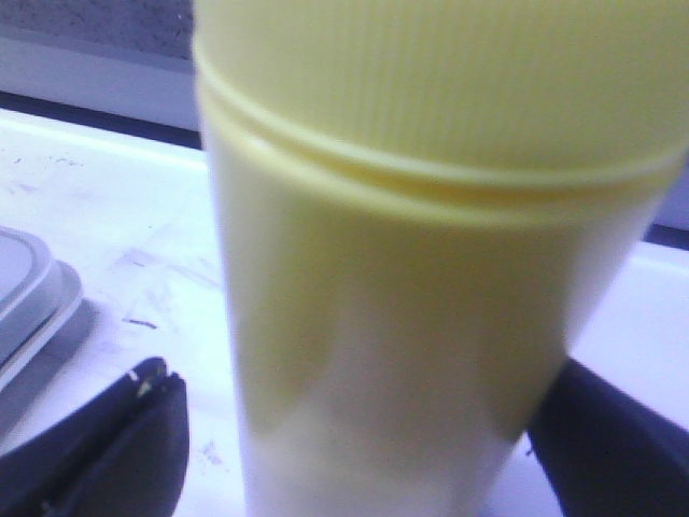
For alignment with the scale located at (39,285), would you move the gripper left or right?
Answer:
Pretty sure it's left.
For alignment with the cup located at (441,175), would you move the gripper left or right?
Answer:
Pretty sure it's right.
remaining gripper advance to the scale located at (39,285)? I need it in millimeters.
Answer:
Close to 66 mm.
